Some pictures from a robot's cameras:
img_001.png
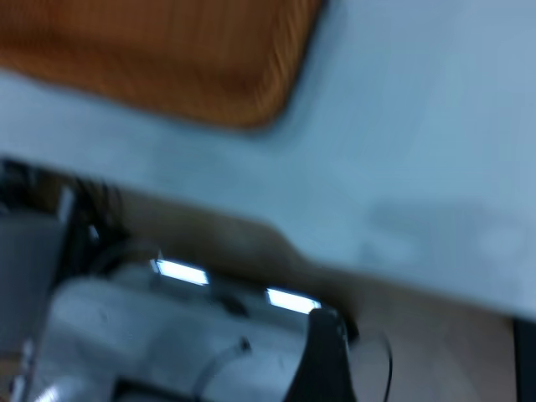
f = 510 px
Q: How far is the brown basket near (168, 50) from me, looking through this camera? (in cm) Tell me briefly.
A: It's roughly 52 cm from the lens.
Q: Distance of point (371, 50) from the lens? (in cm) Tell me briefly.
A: 49 cm from the camera.
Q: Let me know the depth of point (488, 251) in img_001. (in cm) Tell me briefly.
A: About 47 cm.
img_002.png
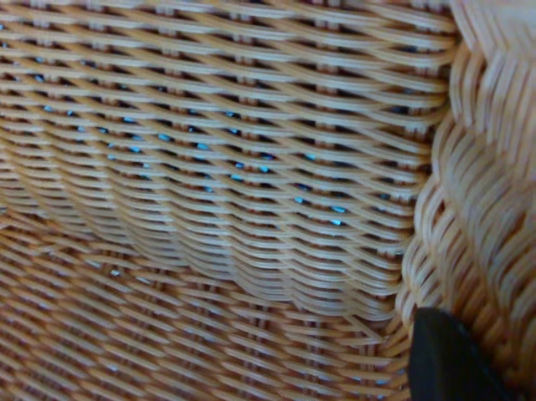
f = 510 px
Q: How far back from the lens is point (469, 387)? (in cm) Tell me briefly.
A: That's 9 cm.
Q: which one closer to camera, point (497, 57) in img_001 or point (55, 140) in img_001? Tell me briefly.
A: Point (497, 57) in img_001, by the look of it.
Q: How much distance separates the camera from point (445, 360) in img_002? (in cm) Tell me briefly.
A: That's 10 cm.
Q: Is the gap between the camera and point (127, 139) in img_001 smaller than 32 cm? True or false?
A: false
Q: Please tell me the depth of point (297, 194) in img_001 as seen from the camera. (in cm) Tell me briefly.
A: I'd estimate 50 cm.
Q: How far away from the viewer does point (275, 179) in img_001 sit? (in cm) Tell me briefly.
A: Its depth is about 51 cm.
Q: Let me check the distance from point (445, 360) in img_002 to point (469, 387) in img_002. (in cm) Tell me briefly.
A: My estimate is 1 cm.
